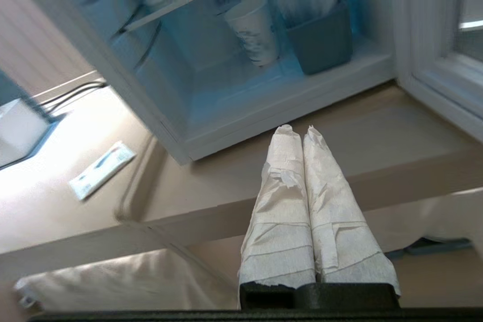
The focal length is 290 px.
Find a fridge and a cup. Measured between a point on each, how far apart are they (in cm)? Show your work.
Fridge: pixel (208, 99), depth ≈ 47.2 cm
Cup: pixel (247, 17), depth ≈ 42.2 cm
Difference across the image ≈ 13.0 cm
Depth difference = 47.2 - 42.2 = 5.0 cm
Total distance = √(difference across the image² + depth difference²) = √(13.0² + 5.0²) = 13.9 cm
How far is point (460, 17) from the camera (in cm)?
29.0
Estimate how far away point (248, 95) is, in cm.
44.0
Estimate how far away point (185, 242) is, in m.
0.486
